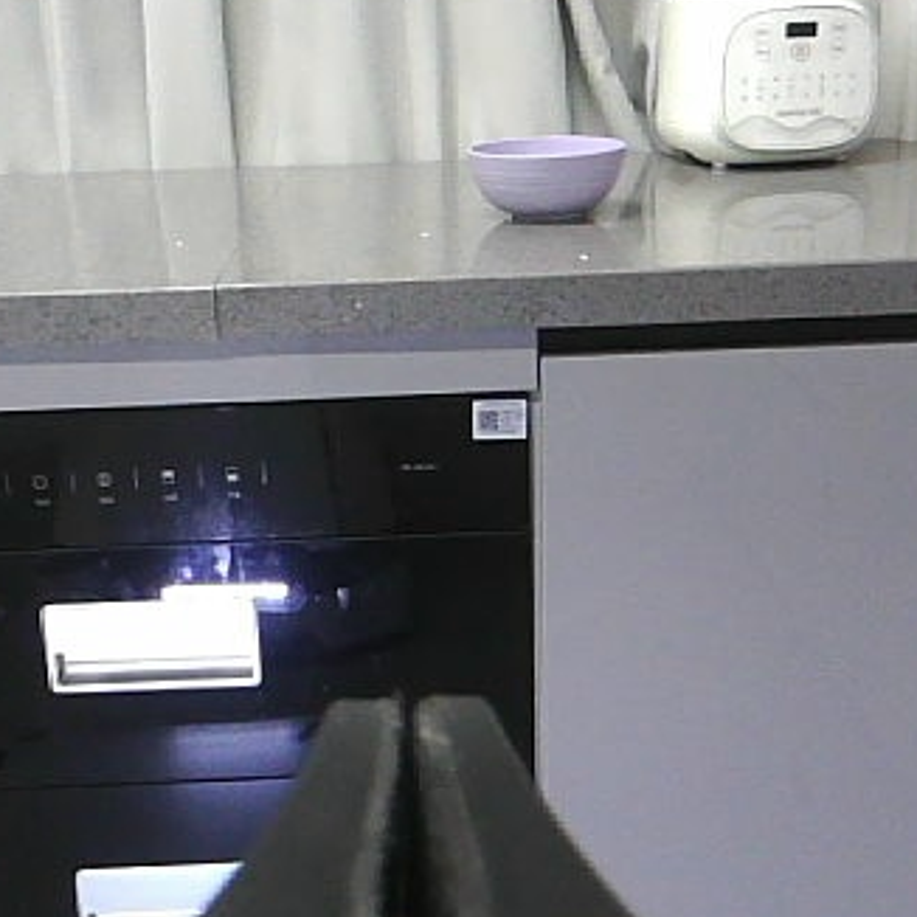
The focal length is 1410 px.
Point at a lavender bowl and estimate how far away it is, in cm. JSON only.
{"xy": [535, 175], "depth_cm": 113.3}
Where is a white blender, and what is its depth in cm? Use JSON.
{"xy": [766, 26], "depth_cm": 134.2}
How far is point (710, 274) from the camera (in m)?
0.981
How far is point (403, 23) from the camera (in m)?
1.562
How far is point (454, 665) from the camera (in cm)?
110.2
